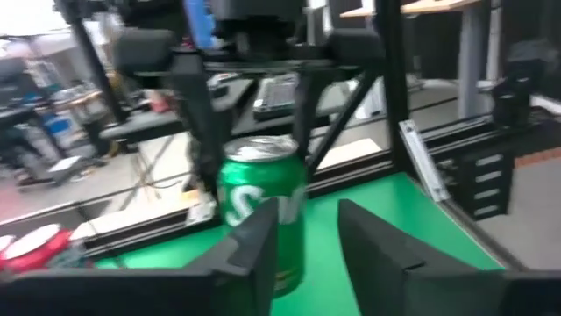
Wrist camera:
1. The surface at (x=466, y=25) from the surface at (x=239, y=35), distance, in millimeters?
2312 millimeters
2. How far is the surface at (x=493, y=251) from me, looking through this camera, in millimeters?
361 millimeters
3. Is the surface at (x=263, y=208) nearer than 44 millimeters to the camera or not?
No
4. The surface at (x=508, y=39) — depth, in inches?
88.0 inches
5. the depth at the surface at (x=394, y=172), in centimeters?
56.3 centimeters
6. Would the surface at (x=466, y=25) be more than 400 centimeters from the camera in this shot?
No
